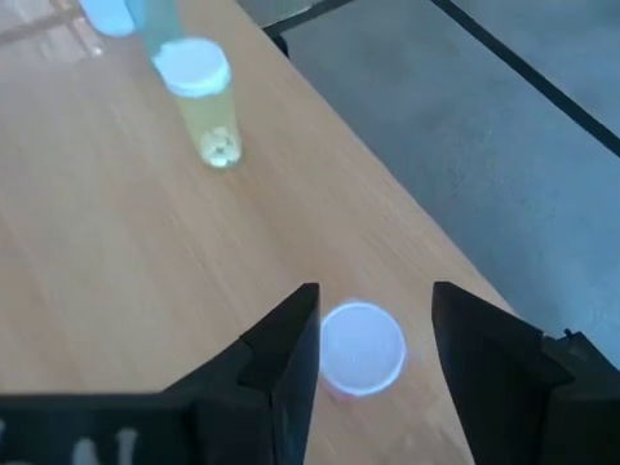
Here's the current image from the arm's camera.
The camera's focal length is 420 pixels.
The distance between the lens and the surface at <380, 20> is 1689 millimetres.
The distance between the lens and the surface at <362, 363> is 95 millimetres.
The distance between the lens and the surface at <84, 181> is 221 millimetres.
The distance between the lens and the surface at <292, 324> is 77 millimetres.
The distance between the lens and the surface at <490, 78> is 1560 millimetres.
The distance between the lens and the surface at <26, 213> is 213 millimetres.
